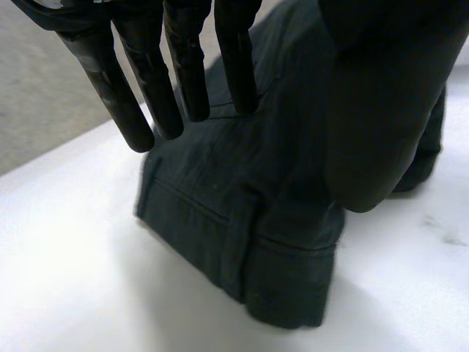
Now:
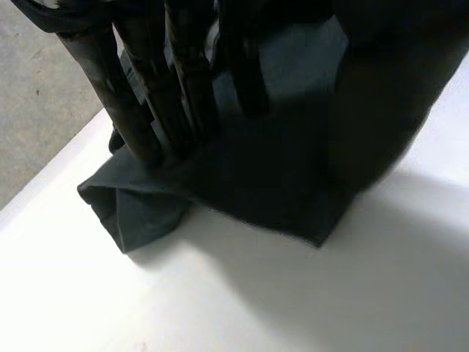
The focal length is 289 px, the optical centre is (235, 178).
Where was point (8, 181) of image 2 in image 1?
out of view
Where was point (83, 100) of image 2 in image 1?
[39, 131]
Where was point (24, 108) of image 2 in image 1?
out of view
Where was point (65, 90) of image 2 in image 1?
[24, 119]
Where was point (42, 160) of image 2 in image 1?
out of view
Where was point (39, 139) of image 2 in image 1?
out of view
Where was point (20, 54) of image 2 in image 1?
out of view
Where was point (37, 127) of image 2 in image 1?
out of view
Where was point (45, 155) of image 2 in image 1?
out of view
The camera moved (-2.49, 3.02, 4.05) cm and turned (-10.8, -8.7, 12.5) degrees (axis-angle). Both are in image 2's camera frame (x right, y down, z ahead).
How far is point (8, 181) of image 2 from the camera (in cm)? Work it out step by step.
Match in image 1: out of view, so can't triangulate
Estimated depth ≈ 55.9 cm
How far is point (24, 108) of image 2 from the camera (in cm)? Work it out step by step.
Match in image 1: out of view, so can't triangulate
Estimated depth ≈ 53.9 cm
